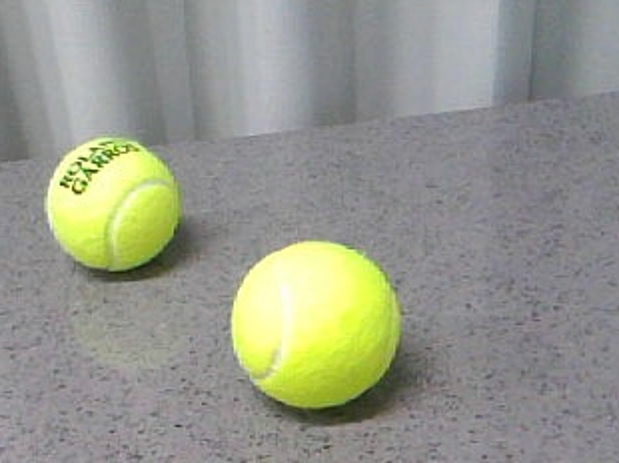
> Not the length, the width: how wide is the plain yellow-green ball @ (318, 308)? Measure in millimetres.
I'd put it at 65 mm.
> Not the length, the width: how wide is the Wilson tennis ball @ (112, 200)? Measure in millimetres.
I'd put it at 66 mm.
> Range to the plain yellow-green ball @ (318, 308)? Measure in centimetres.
About 36.7 cm.
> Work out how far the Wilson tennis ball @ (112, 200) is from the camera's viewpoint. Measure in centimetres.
About 47.6 cm.
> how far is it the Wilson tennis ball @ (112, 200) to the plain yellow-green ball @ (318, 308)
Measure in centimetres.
roughly 15.2 cm
